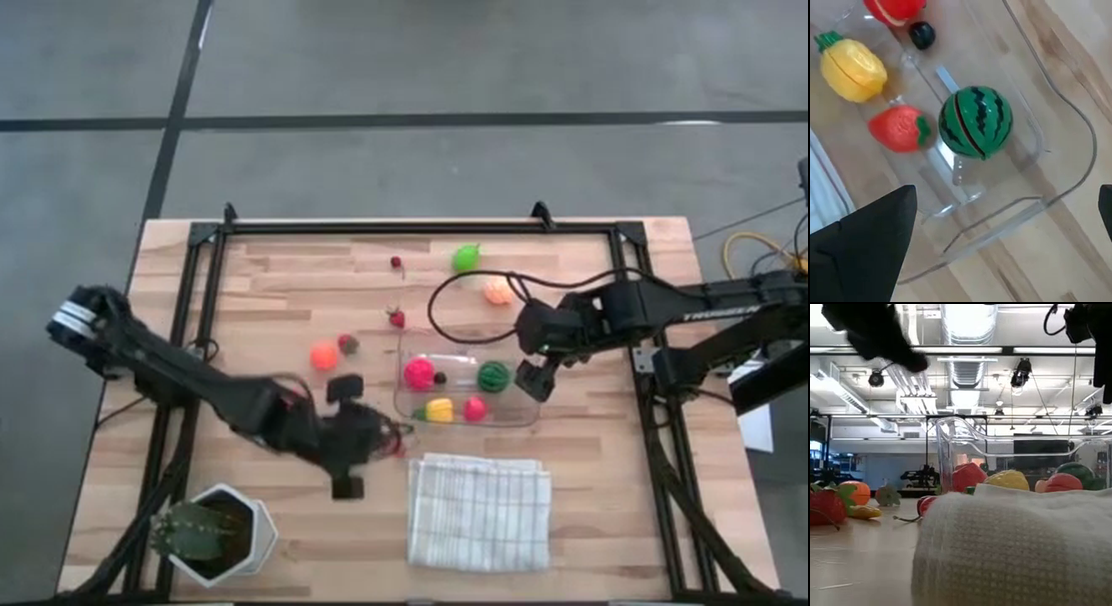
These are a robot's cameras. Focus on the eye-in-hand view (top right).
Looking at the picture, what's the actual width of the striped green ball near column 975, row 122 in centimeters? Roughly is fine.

Somewhere near 6 cm.

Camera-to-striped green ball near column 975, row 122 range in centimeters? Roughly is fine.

That's 21 cm.

